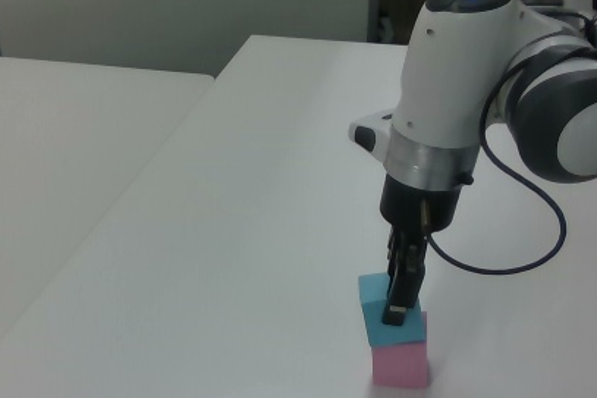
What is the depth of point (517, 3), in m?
0.77
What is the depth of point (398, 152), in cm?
85.1
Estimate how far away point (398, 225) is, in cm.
89.6
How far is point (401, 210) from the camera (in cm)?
88.5
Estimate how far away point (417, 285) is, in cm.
89.6
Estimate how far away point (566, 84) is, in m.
0.73
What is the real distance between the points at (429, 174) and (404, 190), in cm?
3.8
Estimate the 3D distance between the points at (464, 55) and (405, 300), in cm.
26.4
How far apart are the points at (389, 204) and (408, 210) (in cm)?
2.3
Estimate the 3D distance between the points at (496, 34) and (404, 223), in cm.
20.5
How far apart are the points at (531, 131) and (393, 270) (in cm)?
23.3
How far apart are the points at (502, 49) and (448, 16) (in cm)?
5.9
